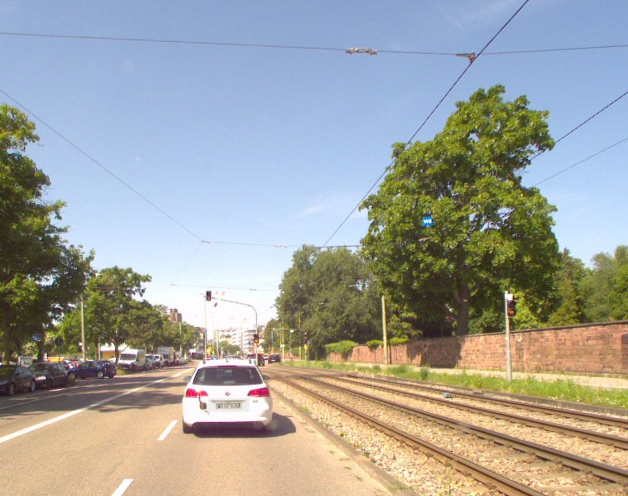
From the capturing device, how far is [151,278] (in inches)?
2475

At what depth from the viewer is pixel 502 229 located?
35261 mm

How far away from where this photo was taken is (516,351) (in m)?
28.7

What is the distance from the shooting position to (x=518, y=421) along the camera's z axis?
11929 millimetres

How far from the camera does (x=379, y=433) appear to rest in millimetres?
10282

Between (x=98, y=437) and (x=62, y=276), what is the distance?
30005 mm

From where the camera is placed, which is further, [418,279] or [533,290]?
[533,290]

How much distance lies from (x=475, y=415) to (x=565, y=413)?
1.91m

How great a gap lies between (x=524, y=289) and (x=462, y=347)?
531 cm

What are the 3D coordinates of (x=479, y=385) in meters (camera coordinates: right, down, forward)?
(5.59, 4.78, 19.68)

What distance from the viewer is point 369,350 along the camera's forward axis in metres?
57.3

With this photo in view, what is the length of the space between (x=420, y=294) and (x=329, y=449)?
31.5 meters

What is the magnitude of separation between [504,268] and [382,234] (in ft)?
23.2

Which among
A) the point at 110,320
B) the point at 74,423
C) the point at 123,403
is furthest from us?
the point at 110,320

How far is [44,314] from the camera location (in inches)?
1292

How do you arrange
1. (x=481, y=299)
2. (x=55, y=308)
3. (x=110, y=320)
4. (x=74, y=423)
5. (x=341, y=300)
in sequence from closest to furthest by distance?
(x=74, y=423)
(x=55, y=308)
(x=481, y=299)
(x=110, y=320)
(x=341, y=300)

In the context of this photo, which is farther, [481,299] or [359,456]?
[481,299]

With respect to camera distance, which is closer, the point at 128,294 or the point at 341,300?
the point at 128,294

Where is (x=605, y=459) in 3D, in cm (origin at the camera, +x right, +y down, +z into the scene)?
(399, 294, 801)

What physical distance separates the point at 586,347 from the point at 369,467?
19.7m

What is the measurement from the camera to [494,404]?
15653 mm

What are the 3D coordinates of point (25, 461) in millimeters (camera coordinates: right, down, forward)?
(-4161, 2991, 6942)

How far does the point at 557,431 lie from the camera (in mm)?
10430
